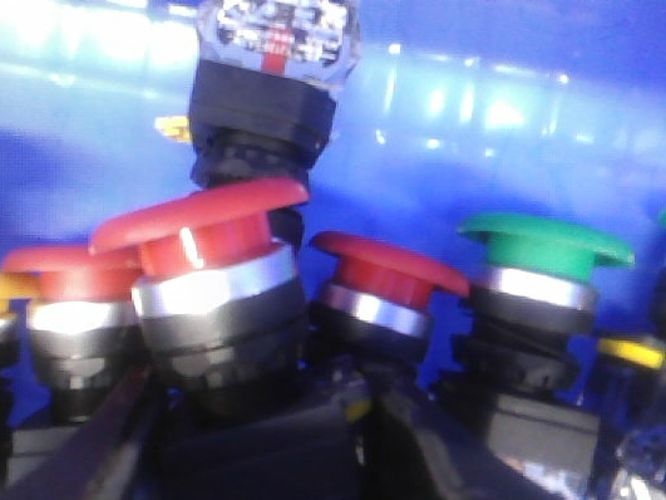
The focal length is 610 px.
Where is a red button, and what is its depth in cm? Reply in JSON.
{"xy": [385, 270], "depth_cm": 13.7}
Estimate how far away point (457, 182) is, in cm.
17.0
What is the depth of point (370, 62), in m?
0.171
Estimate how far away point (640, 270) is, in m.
0.167
